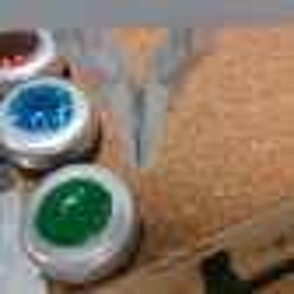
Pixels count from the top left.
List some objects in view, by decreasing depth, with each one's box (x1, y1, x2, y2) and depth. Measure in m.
black clip: [200, 252, 252, 294]; 0.277 m
round tin with red contents: [0, 28, 66, 94]; 0.275 m
wooden board: [74, 28, 294, 270]; 0.261 m
round tin with blue contents: [0, 77, 98, 172]; 0.236 m
round tin with green contents: [18, 164, 140, 284]; 0.198 m

